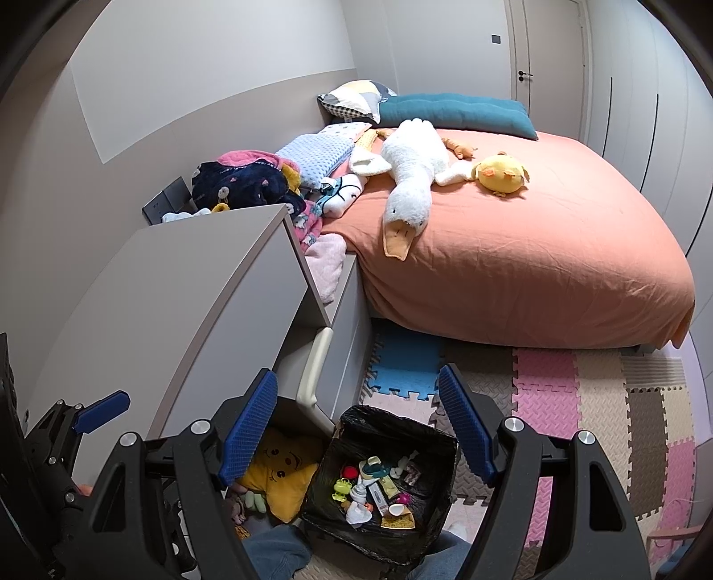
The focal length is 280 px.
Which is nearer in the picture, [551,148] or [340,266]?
[340,266]

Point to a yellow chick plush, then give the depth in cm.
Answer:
(501, 172), 80.5 cm

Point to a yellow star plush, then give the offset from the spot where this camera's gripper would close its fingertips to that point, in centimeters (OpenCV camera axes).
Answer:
(276, 478), offset (-25.1, 50.7, 55.6)

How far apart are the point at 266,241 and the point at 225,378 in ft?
0.644

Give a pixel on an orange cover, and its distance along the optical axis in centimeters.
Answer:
[535,250], 67.1 centimeters

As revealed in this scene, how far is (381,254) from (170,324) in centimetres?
60.6

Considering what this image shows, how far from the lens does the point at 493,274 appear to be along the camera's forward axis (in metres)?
0.718

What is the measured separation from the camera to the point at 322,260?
0.719 meters

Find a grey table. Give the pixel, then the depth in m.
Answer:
(178, 304), 0.291 m

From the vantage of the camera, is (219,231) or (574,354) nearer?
(219,231)

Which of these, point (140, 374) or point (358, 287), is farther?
point (358, 287)

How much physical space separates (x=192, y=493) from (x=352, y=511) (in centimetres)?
81.1

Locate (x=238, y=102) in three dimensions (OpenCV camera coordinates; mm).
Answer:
(-473, -781, 792)

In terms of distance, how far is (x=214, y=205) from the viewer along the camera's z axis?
62.6 centimetres

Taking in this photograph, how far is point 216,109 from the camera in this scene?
27.49 inches

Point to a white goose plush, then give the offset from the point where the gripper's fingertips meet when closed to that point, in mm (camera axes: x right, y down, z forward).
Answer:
[410, 179], offset (166, -425, 675)

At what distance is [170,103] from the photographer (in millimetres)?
508

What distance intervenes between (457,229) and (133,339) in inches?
31.40

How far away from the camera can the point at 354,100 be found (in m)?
1.428

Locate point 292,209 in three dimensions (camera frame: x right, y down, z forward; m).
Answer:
(-0.174, -0.240, 0.681)

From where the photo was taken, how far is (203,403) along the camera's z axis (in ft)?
0.852

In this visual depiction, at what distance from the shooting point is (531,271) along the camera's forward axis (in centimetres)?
67.8
